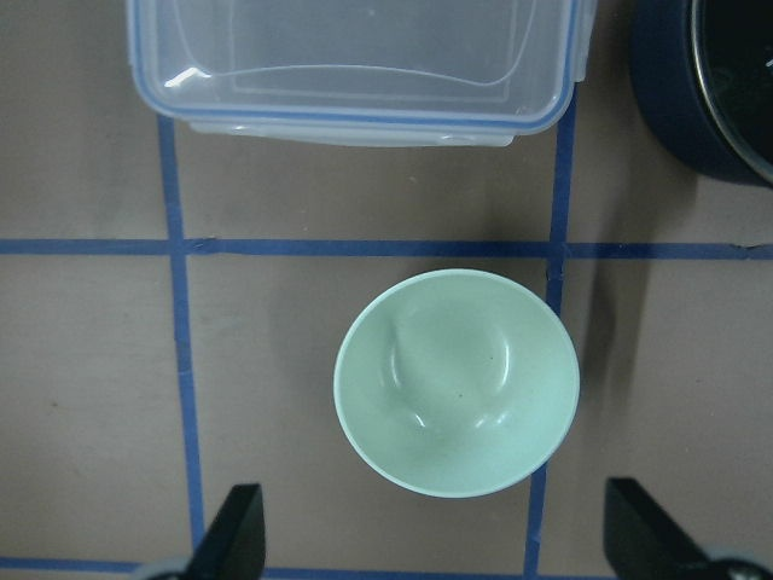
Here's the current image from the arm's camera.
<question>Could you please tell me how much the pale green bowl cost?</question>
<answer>I'm sorry, but I can't tell the bowl's price from a photo.</answer>
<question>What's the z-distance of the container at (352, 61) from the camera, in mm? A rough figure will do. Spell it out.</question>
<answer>Three hundred twenty-one millimetres</answer>
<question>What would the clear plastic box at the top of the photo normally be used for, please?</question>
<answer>A box like that is normally used for storing things, such as food.</answer>
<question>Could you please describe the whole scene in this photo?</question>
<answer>A pale green bowl sits on a brownish surface marked with a grid of blue lines. A clear plastic box with a bluish rim is partly visible at the top, and a dark blue round object is partly visible in the top right corner. The dark tips of a gripper show at the bottom edge.</answer>
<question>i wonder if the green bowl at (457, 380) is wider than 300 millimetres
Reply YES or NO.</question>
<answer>NO</answer>
